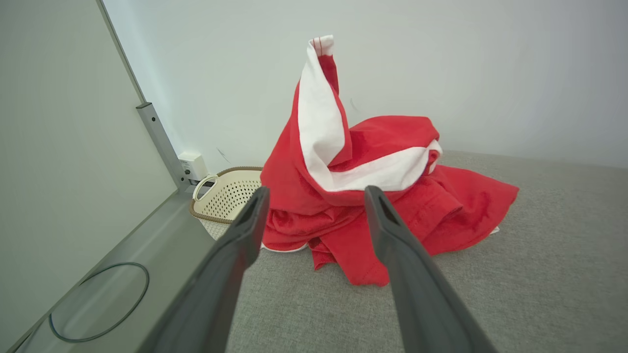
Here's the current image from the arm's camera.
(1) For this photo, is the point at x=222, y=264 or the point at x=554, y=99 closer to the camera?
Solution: The point at x=222, y=264.
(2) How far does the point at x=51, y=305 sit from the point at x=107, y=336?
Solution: Approximately 0.136 metres.
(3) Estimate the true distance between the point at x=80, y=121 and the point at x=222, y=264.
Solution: Approximately 0.703 metres.
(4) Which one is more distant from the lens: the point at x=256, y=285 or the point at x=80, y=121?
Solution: The point at x=80, y=121.
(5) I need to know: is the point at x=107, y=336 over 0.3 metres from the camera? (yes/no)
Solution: Yes.
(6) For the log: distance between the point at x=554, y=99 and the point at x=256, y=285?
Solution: Approximately 0.556 metres.
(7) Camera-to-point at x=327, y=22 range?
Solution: Approximately 0.473 metres.
